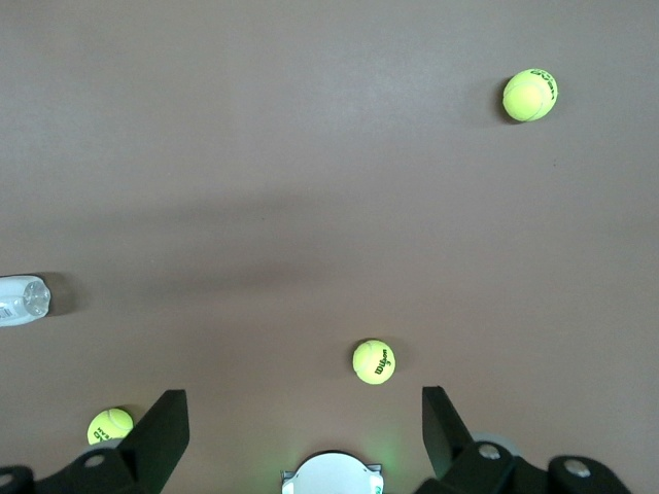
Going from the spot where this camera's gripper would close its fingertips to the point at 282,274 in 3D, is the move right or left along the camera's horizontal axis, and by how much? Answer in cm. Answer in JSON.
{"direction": "left", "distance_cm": 6.8}

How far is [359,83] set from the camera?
559mm

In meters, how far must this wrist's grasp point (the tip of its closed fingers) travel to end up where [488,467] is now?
0.083

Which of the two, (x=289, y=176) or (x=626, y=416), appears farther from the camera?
(x=626, y=416)

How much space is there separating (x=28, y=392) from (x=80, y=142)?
45.8cm

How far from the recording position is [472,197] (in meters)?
0.606

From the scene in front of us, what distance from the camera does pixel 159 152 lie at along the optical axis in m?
0.583

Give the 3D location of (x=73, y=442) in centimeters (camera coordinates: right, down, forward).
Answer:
(-47.6, 35.6, 72.6)

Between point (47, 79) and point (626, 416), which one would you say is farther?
point (626, 416)

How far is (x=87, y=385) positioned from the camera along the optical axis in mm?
693

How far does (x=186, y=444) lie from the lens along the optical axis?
0.154 meters

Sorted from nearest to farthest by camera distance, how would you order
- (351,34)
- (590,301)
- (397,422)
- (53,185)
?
(351,34)
(53,185)
(590,301)
(397,422)

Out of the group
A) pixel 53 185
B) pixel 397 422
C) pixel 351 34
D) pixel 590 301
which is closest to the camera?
pixel 351 34

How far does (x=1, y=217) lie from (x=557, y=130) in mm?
849

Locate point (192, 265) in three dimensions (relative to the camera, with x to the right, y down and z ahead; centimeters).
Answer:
(-22.3, 2.6, 63.2)

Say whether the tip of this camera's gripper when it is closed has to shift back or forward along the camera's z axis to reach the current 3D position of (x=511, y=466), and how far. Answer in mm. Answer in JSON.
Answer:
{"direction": "back", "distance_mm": 65}

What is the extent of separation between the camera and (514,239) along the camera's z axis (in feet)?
2.051

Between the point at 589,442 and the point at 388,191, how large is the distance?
24.11 inches

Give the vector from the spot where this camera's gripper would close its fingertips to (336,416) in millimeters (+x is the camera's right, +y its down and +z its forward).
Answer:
(18, 243, 552)

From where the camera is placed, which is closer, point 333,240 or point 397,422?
point 333,240

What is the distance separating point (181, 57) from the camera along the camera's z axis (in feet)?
1.793

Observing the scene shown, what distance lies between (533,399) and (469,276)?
0.907 ft

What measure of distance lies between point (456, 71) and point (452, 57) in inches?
0.79

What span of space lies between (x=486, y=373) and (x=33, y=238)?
77.7cm

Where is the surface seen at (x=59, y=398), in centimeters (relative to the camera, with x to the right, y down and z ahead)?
(-48.4, 26.7, 70.0)

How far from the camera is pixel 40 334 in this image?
66.5cm

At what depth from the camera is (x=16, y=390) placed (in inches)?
27.30
